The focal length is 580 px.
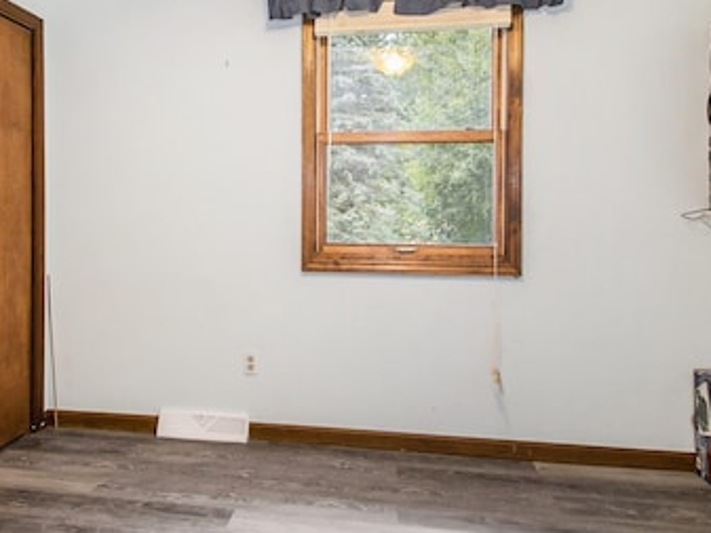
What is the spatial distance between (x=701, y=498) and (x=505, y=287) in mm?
1093

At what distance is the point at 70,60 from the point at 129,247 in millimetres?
1086

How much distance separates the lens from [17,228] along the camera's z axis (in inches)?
107

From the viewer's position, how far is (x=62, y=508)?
7.39ft

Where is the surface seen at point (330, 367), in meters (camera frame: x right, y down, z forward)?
(-0.15, 0.50, 3.04)

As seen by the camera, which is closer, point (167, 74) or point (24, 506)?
point (24, 506)

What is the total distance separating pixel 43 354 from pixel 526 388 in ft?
8.12

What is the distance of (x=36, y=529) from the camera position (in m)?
2.09

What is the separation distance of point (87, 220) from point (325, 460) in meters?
1.74

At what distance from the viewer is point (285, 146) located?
2.90m

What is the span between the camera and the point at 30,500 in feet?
7.51

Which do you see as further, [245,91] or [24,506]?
[245,91]

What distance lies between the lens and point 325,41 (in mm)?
2887

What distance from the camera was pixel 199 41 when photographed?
2837 millimetres

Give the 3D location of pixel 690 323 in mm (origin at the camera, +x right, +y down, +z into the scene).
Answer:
(1478, 230, 3013)

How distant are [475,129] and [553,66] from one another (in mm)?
448

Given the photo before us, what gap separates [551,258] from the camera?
297 centimetres

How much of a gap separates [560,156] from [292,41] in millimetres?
1410

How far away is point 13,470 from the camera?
8.26ft

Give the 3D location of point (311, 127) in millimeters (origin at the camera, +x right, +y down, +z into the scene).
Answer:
(-236, -712, 2883)
